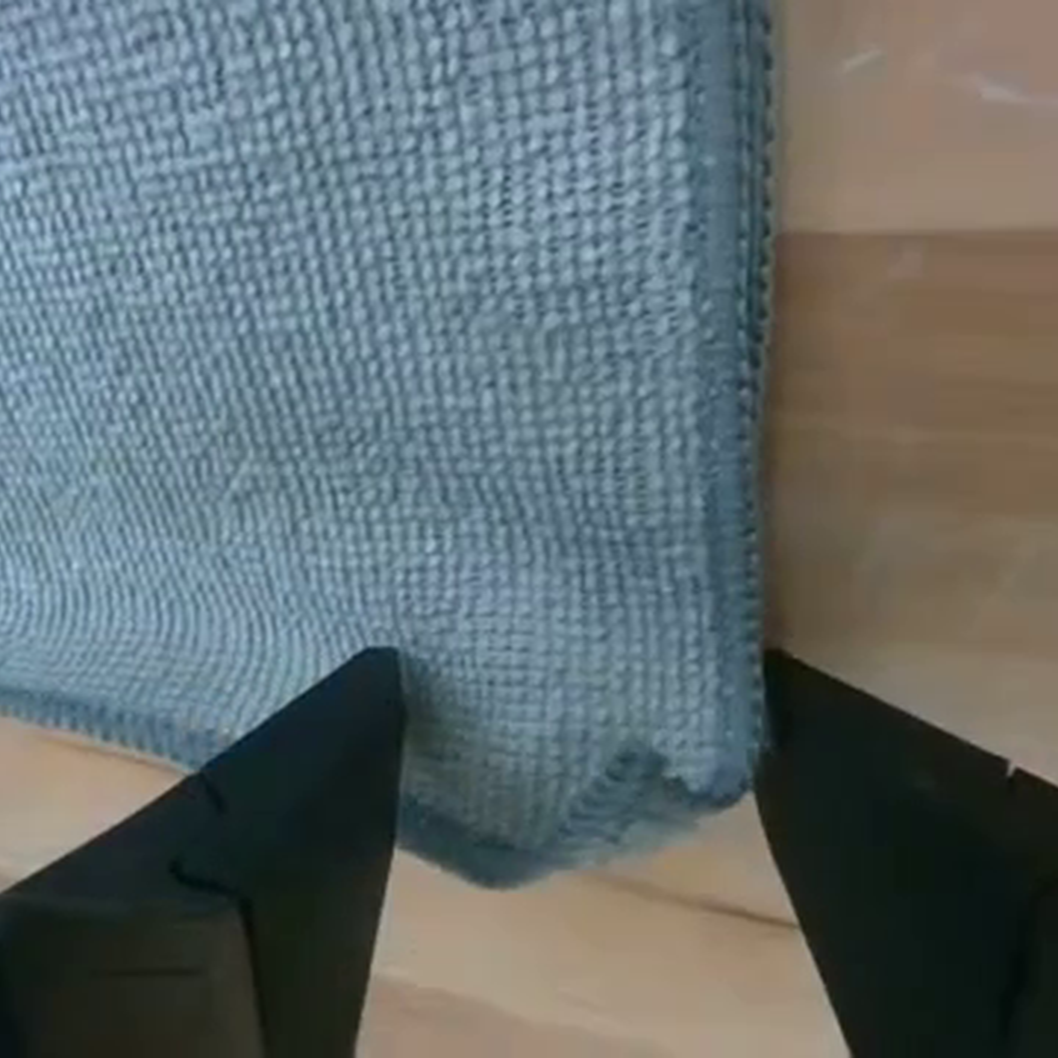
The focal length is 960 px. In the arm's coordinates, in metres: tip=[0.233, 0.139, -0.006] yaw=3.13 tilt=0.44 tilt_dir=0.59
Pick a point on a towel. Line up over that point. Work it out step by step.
Towel: pixel (586, 792)
Going straight down, the gripper lands at: (595, 694)
Gap right in the picture ≈ 0.000 m
Gap up in the picture ≈ -0.013 m
Picture right, in the arm's axes = (cos(yaw), sin(yaw)) = (cos(3.13), sin(3.13)) = (-1.000, 0.012)
Picture up, in the arm's axes = (-sin(yaw), cos(yaw)) = (-0.012, -1.000)
Move = gap right × picture right + gap up × picture up = 0.000 × (-1.000, 0.012) + (-0.013) × (-0.012, -1.000) = (0.000, 0.013) m
New position = tip + move = (0.233, 0.139) + (0.000, 0.013) = (0.233, 0.152) m
Length of the move = √(0.000² + 0.013²) = 0.013 m
Lined up before moving (within 0.02 m)? 0.013 < 0.02, so yes
